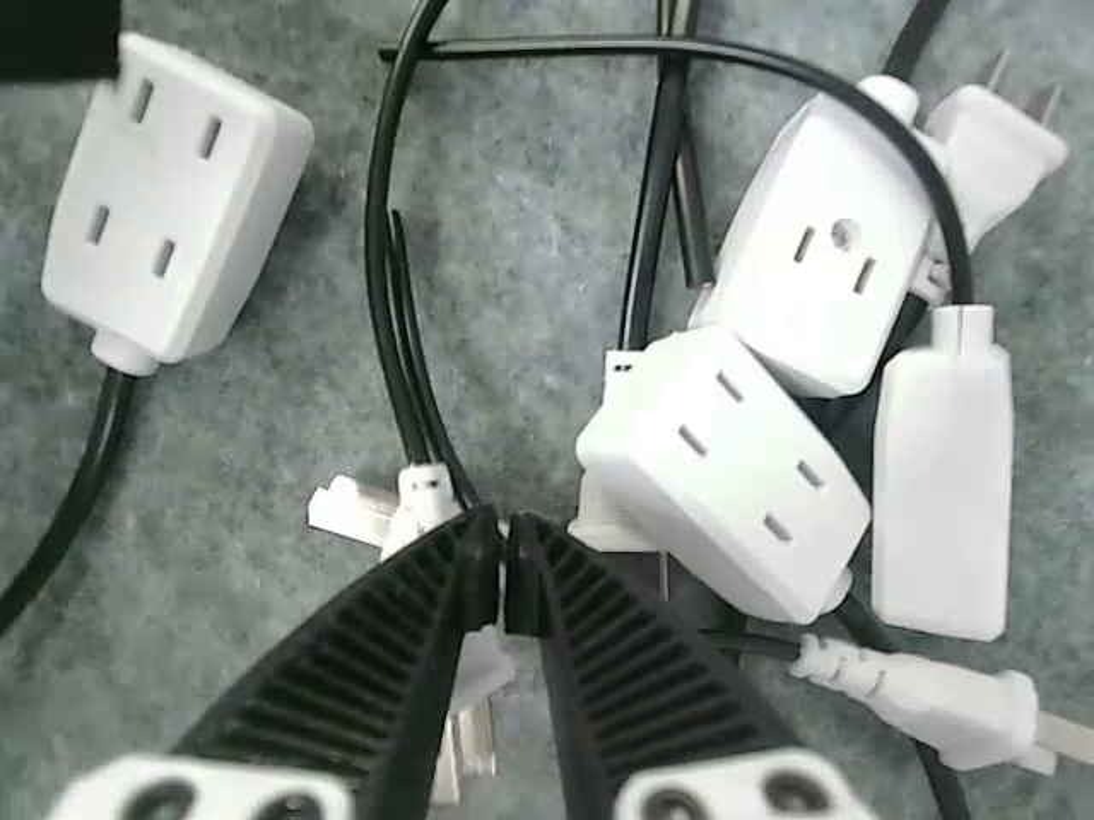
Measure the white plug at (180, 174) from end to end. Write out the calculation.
Physical size ~ 5.7 cm
Endpoints: (103, 361), (223, 72)
Size in pixels = sqrt((223 - 103)**2 + (361 - 72)**2) = 313 px
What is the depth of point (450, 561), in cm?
11.5
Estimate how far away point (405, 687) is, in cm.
8.9
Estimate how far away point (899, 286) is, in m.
0.134
